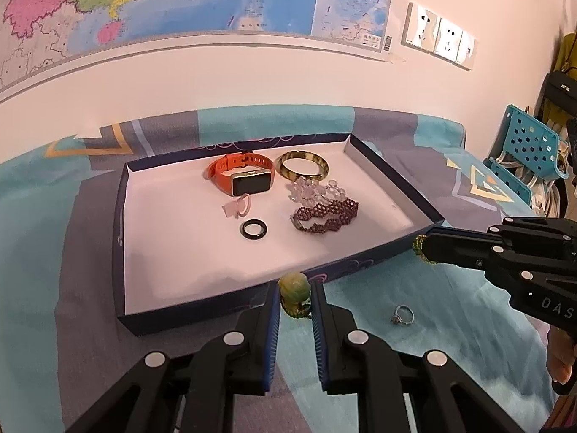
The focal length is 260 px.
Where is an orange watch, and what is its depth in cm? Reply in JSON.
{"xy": [254, 181], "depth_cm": 25.9}
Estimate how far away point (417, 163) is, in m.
0.380
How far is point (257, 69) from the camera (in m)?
0.318
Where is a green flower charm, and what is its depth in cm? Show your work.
Location: (294, 286)
Endpoints: (292, 272), (299, 318)
Apparent size = sqrt((299 - 292)^2 + (318 - 272)^2) = 47 px
Real size: about 2.3 cm
Distance = focal length * real size / apparent size = 260 * 2.3 / 47 = 12.7 cm
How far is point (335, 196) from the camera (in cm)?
27.8
